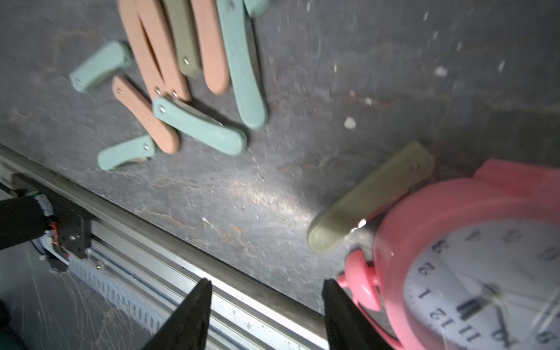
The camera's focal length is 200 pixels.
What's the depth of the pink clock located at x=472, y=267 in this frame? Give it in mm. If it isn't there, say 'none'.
In camera coordinates, the pink clock located at x=472, y=267 has a depth of 101 mm.
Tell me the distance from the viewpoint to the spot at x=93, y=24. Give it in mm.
From the viewpoint of this photo, the spot at x=93, y=24 is 224 mm away.
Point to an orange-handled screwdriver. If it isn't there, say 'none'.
none
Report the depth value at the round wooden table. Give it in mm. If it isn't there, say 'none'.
none
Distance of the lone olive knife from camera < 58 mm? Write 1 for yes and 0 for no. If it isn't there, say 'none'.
0
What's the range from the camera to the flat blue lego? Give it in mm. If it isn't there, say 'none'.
none
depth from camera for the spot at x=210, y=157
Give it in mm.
In camera coordinates, the spot at x=210, y=157 has a depth of 193 mm.
